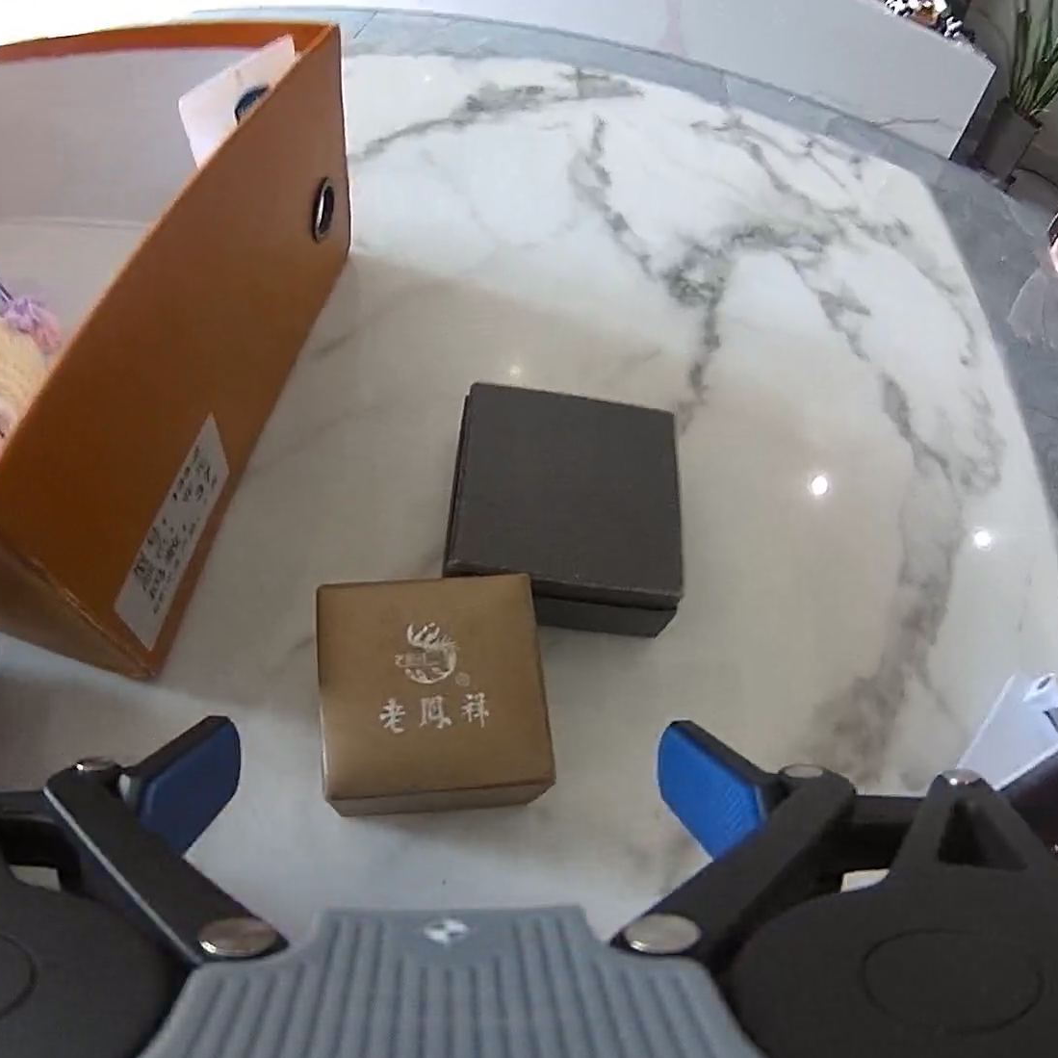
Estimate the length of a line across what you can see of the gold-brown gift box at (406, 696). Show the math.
Physical span: about 5.8 cm
Edges: (320, 701), (545, 688)
Apparent span = sqrt((545 - 320)^2 + (701 - 688)^2) = 225 px
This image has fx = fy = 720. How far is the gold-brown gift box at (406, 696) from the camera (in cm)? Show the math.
Depth = focal length * physical span / apparent span = 720 * 5.8 / 225 = 18.6 cm
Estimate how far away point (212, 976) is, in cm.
4.8
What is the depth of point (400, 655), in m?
0.184
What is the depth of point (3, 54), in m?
0.222
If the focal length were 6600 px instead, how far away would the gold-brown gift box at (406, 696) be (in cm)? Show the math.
Depth = focal length * physical span / apparent span = 6600 * 5.8 / 225 = 170.1 cm
